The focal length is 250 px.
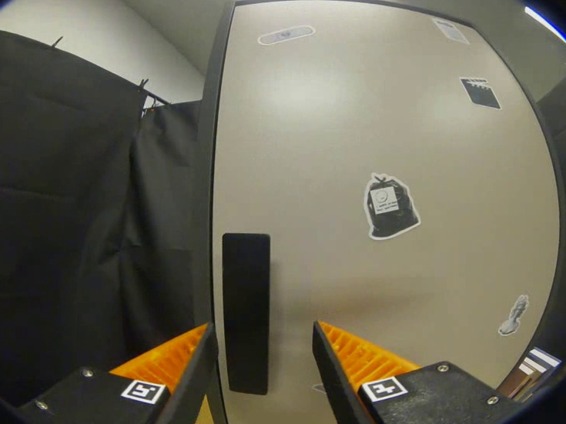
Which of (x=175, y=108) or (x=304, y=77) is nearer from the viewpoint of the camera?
(x=304, y=77)

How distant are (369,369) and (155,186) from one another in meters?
0.50

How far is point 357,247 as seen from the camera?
16.3cm

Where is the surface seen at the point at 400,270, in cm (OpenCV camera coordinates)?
(8.4, 4.6, 15.7)

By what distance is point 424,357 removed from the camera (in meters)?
0.14

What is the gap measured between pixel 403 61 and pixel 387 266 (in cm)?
21.5

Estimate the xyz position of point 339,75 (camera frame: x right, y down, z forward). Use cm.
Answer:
(5.2, -13.5, 18.3)

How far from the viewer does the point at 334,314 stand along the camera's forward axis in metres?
0.16

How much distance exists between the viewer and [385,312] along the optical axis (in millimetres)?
154

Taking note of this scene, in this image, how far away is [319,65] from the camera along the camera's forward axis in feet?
0.61

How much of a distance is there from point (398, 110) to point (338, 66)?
0.07 metres

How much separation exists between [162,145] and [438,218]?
0.55m

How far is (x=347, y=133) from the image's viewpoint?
175 mm

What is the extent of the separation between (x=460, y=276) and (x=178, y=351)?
200mm

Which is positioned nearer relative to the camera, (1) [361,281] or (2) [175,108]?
(1) [361,281]

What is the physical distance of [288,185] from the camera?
17.4 cm

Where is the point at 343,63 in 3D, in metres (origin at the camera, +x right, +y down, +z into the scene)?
(0.059, -0.154, 0.185)

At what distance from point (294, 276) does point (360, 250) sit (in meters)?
0.05

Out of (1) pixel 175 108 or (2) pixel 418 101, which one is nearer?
(2) pixel 418 101

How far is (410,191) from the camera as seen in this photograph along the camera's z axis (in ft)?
0.54

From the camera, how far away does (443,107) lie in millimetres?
169
